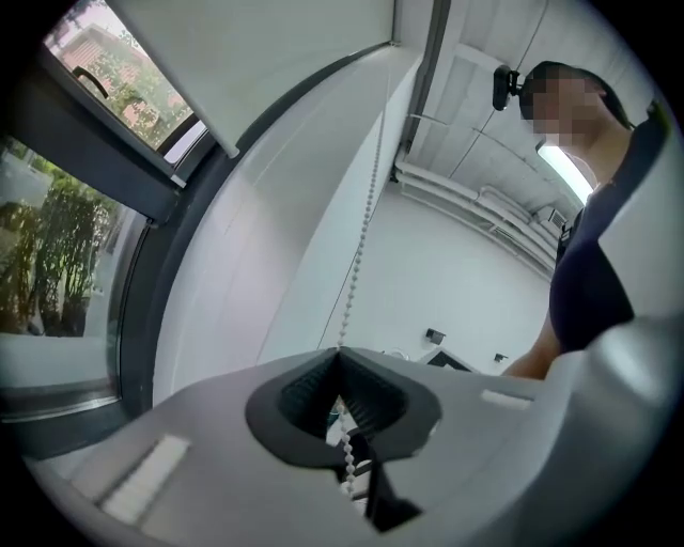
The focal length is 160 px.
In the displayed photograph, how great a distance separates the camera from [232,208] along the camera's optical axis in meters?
0.241

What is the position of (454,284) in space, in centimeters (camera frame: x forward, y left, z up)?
(168.2, -140.3, -16.4)

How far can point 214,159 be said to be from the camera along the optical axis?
22.7 cm

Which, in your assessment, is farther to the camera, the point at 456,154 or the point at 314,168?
the point at 456,154

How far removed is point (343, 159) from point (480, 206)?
2.248 meters

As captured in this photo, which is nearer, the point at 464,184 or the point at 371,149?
the point at 371,149

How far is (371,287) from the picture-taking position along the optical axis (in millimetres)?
1715

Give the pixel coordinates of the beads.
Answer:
(364,230)

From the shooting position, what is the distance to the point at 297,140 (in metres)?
0.258

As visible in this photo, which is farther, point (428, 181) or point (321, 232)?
point (428, 181)

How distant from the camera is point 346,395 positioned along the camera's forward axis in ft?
0.300

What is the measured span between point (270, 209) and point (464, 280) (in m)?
2.215

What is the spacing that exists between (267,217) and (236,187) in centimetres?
10.9

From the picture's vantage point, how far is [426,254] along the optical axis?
1.765m

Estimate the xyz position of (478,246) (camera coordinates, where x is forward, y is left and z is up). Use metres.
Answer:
(1.756, -1.893, 0.335)

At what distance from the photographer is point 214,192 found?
0.248 meters

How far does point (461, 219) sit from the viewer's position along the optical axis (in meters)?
1.778

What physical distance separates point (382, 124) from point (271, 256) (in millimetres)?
390
